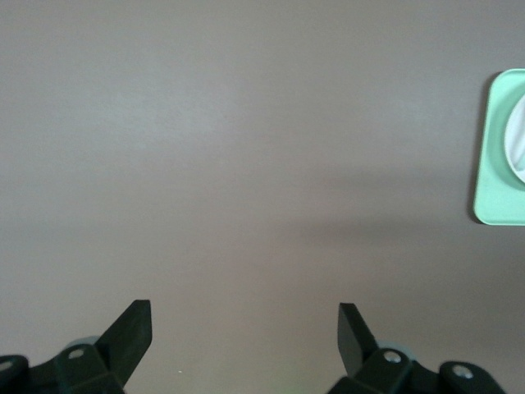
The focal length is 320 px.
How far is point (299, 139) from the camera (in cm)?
55.2
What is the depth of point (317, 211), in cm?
57.4
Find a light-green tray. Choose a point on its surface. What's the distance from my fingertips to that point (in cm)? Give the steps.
Where the fingertips would meet: pixel (245, 320), depth ≈ 16.4 cm
Light-green tray: pixel (500, 192), depth ≈ 55.8 cm
Forward = object depth − fingertip depth = 55.8 − 16.4 = 39.4 cm
Right of the fingertips ≈ 42.8 cm
Down from the fingertips ≈ -7.6 cm
Distance = √(forward² + right² + down²) = √(39.4² + 42.8² + (-7.6)²) = 58.7 cm
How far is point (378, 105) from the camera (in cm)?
54.0
